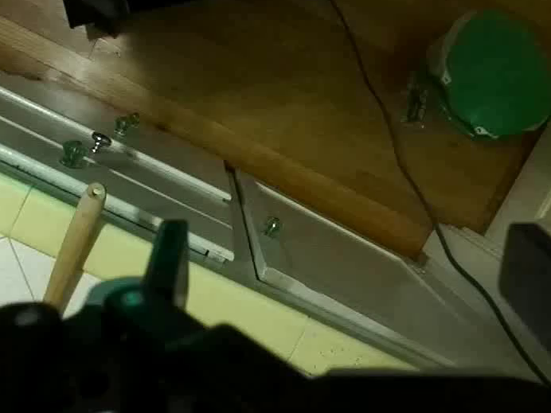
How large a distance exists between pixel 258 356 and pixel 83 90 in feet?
4.938

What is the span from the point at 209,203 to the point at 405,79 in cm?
83.0

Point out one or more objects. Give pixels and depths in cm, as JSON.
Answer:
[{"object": "green bin", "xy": [495, 75], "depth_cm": 138.5}]

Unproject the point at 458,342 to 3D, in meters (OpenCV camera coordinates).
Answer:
(0.237, 0.177, 0.792)

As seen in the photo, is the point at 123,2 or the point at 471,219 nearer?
the point at 123,2

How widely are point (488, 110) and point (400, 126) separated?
0.244m

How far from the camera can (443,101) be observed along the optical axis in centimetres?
143.6

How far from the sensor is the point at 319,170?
158.6cm

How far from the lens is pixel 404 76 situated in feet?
5.077

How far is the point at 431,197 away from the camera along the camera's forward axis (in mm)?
1626

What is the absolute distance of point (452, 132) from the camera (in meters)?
1.592

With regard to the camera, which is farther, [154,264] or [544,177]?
[544,177]

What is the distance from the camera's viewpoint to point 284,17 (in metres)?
1.485

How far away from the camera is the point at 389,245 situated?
165.3 cm

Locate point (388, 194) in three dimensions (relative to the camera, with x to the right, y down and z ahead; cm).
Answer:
(30.5, -3.4, 162.0)

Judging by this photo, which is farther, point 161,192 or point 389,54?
point 389,54

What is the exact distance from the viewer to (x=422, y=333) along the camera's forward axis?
74.0 centimetres

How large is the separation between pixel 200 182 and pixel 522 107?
81.3 cm
